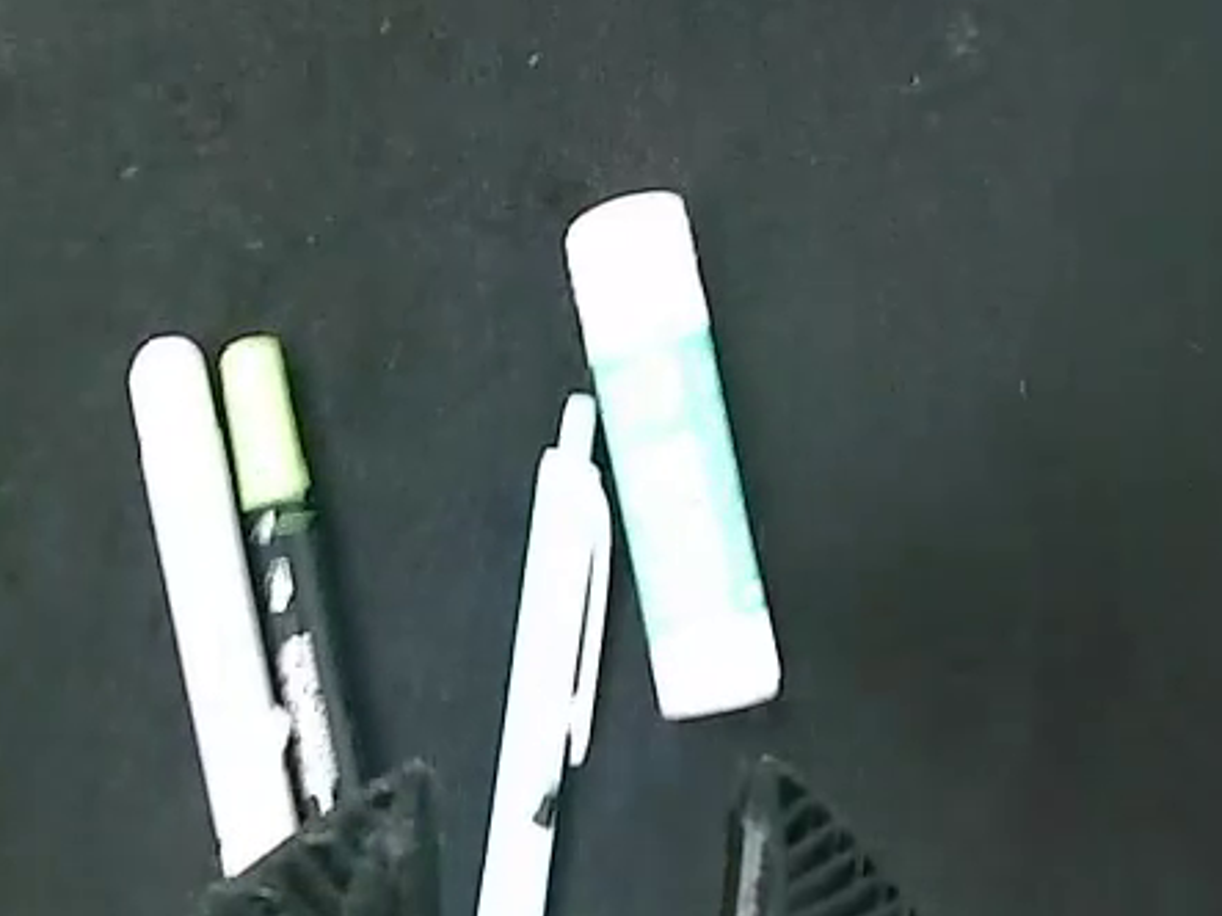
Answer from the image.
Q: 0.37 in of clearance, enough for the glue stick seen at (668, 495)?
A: Nope
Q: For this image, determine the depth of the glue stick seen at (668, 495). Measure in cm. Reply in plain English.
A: The camera sees the glue stick seen at (668, 495) at a depth of 20.9 cm.
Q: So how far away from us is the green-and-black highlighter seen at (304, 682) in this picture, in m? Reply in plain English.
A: From the viewpoint of this photo, the green-and-black highlighter seen at (304, 682) is 0.210 m away.
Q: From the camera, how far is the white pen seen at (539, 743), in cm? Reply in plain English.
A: The camera is separated from the white pen seen at (539, 743) by 21.7 cm.
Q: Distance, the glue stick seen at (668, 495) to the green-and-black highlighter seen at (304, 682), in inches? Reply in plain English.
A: Going straight from the glue stick seen at (668, 495) to the green-and-black highlighter seen at (304, 682) covers 2.7 in.
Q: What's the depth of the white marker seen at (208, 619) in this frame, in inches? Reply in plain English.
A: The depth of the white marker seen at (208, 619) is 8.2 in.
